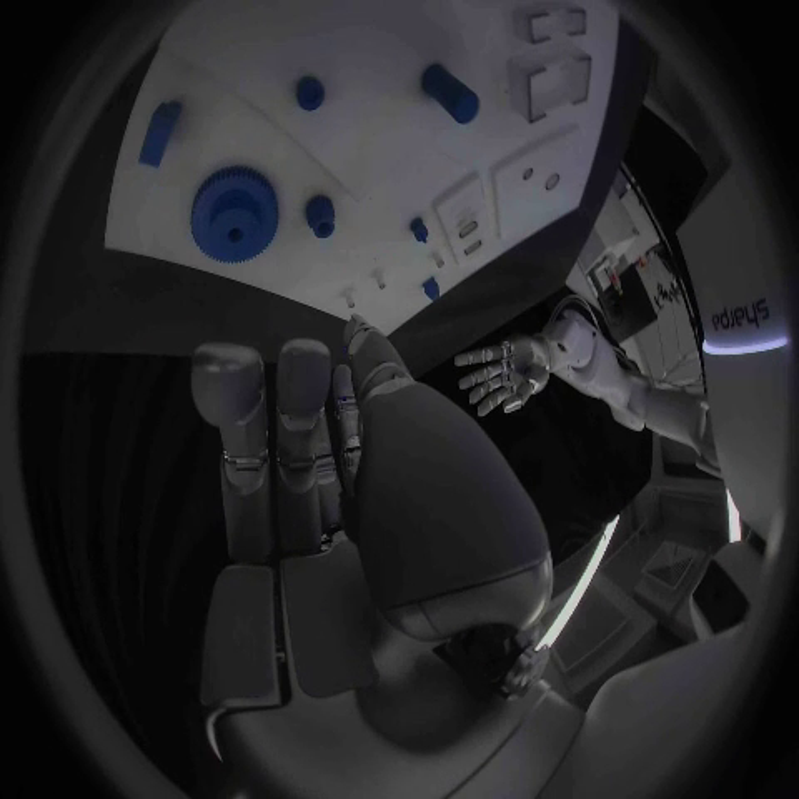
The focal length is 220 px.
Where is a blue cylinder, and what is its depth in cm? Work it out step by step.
Location: (320, 212)
Edge pixels: (319, 195), (319, 237)
Size in the image = 237 − 195 = 42 px
True size ≈ 2.7 cm
Depth = focal length × true size ÷ size in the image = 220 × 2.7 ÷ 42 = 14.1 cm
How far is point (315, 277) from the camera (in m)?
0.21
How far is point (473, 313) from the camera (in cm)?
49.5
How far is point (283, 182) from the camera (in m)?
0.12
